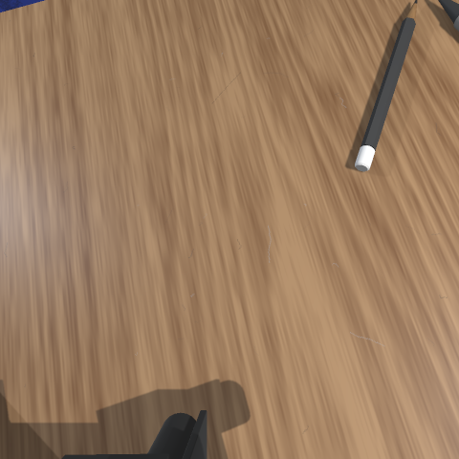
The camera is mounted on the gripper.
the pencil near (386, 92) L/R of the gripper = right
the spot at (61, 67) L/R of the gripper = left
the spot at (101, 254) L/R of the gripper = left
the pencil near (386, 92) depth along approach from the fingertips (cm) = 16.6
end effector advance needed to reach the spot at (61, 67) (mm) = 215
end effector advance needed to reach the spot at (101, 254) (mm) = 156
